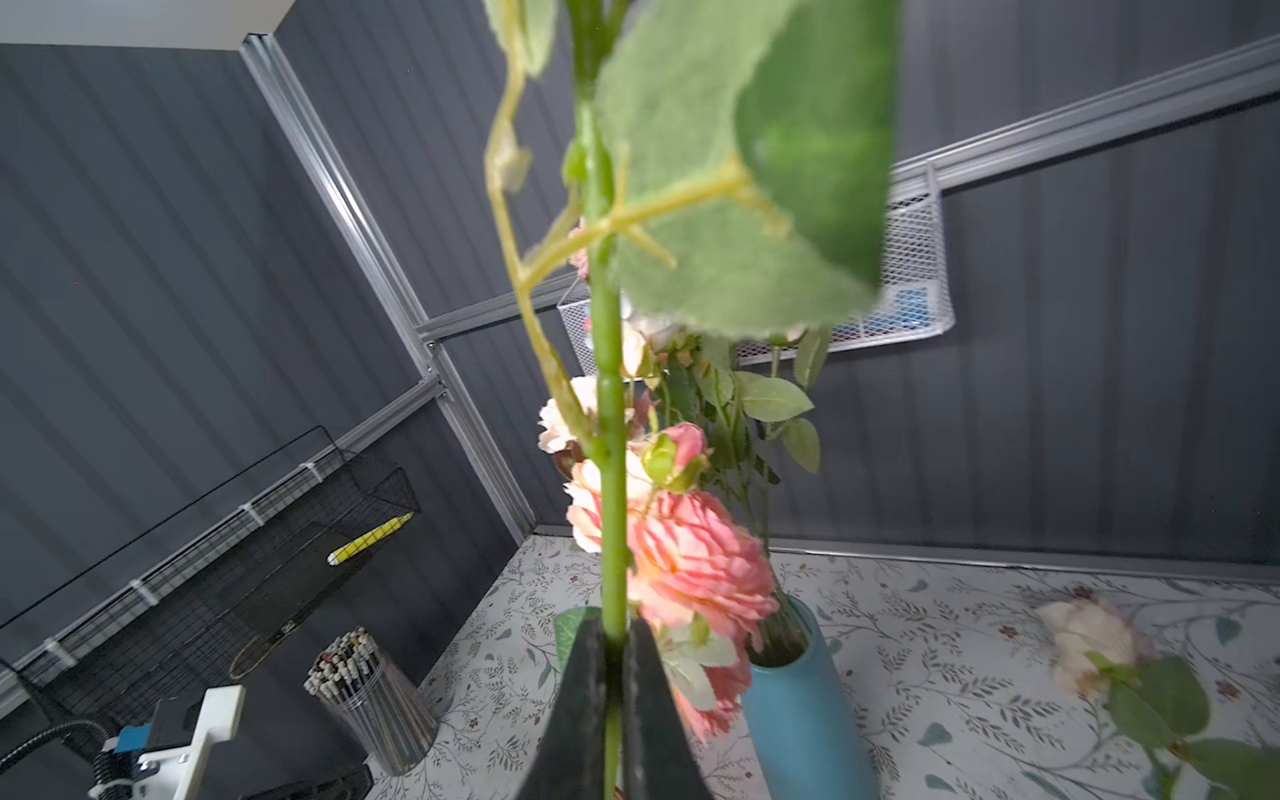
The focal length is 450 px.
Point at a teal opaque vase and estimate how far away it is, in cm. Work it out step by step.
Position in the image: (811, 751)
Endpoints: (749, 729), (844, 694)
Span in the image = √((844 − 749)² + (729 − 694)²) = 101 px
Physical span ≈ 8.1 cm
Depth = focal length × physical span / span in the image = 450 × 8.1 / 101 = 36.1 cm
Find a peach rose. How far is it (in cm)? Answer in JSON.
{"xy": [704, 571], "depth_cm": 18.5}
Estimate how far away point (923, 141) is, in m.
0.416
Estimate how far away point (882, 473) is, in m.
0.590
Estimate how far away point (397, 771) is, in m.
0.629
